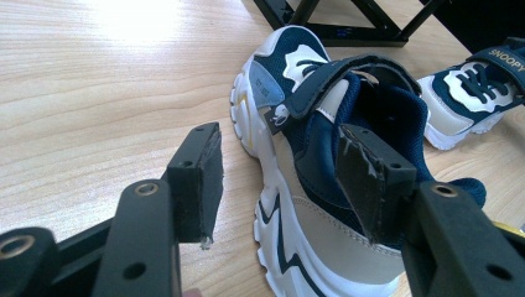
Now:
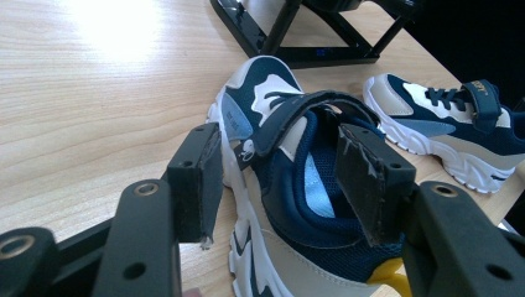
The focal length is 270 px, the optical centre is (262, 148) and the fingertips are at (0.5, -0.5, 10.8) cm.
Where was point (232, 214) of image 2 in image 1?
[257, 184]
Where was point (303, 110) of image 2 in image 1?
[344, 73]
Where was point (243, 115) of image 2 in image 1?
[274, 81]
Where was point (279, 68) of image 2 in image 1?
[309, 39]
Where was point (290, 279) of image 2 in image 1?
[321, 246]
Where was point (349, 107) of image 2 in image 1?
[390, 74]
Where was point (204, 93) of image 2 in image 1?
[231, 63]
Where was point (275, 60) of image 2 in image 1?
[305, 30]
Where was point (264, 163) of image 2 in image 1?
[298, 128]
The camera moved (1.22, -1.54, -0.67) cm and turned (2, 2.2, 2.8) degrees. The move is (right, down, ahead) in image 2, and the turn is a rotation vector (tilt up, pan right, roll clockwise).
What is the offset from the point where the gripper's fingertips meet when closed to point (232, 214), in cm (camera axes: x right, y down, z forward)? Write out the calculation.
Match in image 1: (257, 184)
Lens distortion: small
With the camera's turn undone = (257, 184) rotated by (-2, -2.2, -2.8) degrees = (249, 194)
Parallax in y = 194 − 214 = -20 px
Pixels from centre = 194 − 148 = 46 px
Depth = (focal length × move down − pixels from centre × move ahead) ÷ parallax = (270 × (-1.54) − 46 × (-0.67)) ÷ (-20) = (-415.8 − (-30.82)) ÷ (-20) = -384.98 ÷ (-20) = 19.2 cm
Right of the camera = (x − centre x) × depth ÷ focal length = (232 − 262) × 19.2 ÷ 270 = -2.1 cm
Down from the camera = (y − centre y) × depth ÷ focal length = (214 − 148) × 19.2 ÷ 270 = 4.7 cm
Offset = (right, down, depth) − fingertips = (-2.1, 4.7, 19.2) − (0.5, -0.5, 10.8) = (-2.6, 5.2, 8.4) cm
Between the fingers? no
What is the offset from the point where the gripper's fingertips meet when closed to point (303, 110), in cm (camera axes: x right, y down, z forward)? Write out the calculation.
Match in image 1: (344, 73)
Lens distortion: small
With the camera's turn undone = (344, 73) rotated by (-2, -2.2, -2.8) degrees = (329, 80)
Parallax in y = 80 − 110 = -30 px
Pixels from centre = 80 − 148 = -68 px
Depth = (focal length × move down − pixels from centre × move ahead) ÷ parallax = (270 × (-1.54) − (-68) × (-0.67)) ÷ (-30) = (-415.8 − 45.56) ÷ (-30) = -461.36 ÷ (-30) = 15.4 cm
Right of the camera = (x − centre x) × depth ÷ focal length = (303 − 262) × 15.4 ÷ 270 = 2.3 cm
Down from the camera = (y − centre y) × depth ÷ focal length = (110 − 148) × 15.4 ÷ 270 = -2.2 cm
Offset = (right, down, depth) − fingertips = (2.3, -2.2, 15.4) − (0.5, -0.5, 10.8) = (1.8, -1.7, 4.6) cm
Between the fingers? no
